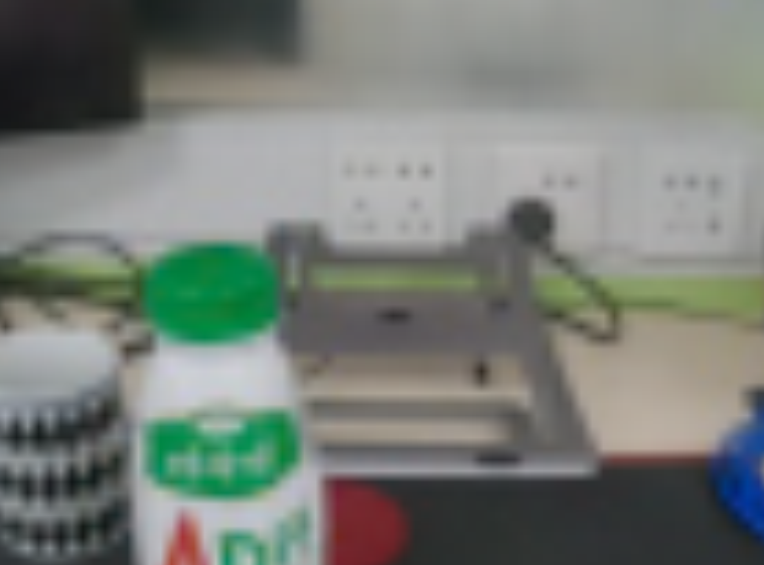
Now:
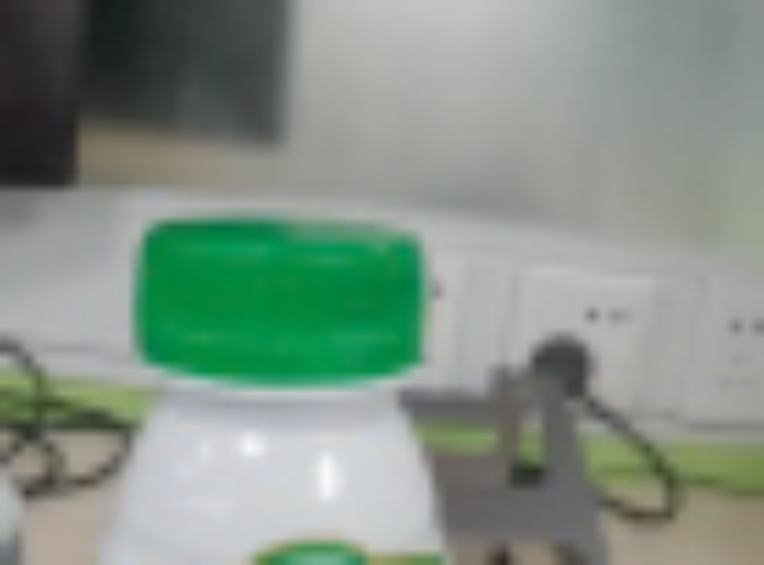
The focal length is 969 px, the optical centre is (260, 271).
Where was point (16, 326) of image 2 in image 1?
[113, 225]
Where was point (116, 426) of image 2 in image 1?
hidden
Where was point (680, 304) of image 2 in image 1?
[625, 165]
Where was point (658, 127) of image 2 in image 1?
[599, 23]
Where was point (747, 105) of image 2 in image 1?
out of view
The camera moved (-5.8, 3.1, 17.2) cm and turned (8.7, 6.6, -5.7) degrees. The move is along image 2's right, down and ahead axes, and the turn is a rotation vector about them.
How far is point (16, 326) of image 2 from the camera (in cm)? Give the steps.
Same point in image 1: (113, 225)
Lens distortion: small
Without the rotation = (113, 225) rotated by (-8.7, -6.6, 5.7) degrees = (-6, 353)
Shift in y = 353 - 326 = 27 px
Pixels from centre = 353 - 271 = 82 px
Depth = (focal length × move down - pixels from centre × move ahead) / shift = (969 × 3.1 - 82 × 17.2) / 27 = (3003.9 - 1410.4) / 27 = 1593.5 / 27 = 59.0 cm
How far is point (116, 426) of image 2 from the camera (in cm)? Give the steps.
Same point in image 1: hidden, so can't triangulate
Depth ≈ 58.2 cm
